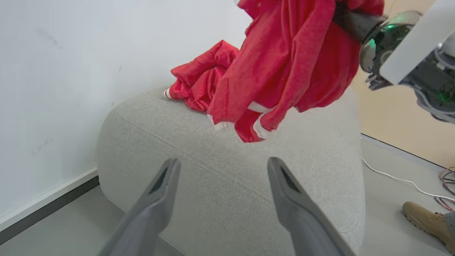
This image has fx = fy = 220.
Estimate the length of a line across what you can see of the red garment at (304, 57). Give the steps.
Actual span ≈ 12.2 cm
Edges: (246, 35), (353, 76)
Span in the image = √((353 − 246)² + (76 − 35)²) = 115 px
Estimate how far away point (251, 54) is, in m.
0.226
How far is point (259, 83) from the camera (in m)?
0.229
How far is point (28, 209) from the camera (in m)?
0.495
